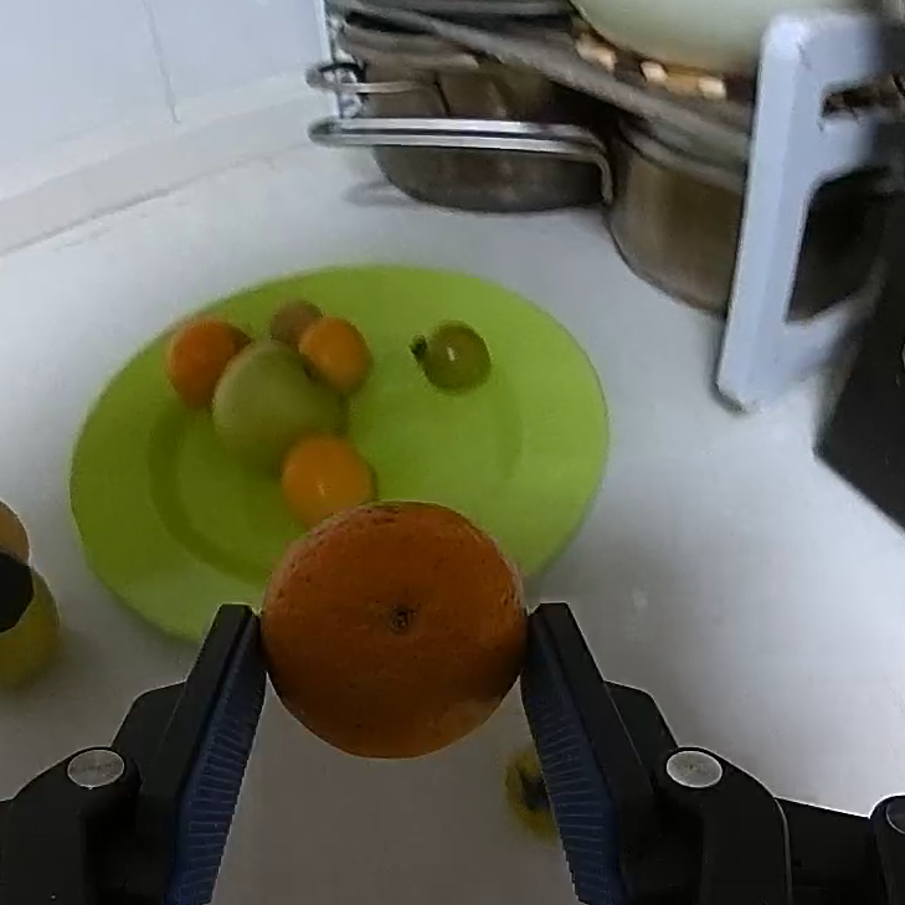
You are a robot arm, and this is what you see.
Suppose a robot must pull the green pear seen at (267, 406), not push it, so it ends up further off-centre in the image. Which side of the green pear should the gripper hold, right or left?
left
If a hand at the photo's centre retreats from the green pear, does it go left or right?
right
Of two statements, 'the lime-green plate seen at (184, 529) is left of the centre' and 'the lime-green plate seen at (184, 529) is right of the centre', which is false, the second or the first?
the second
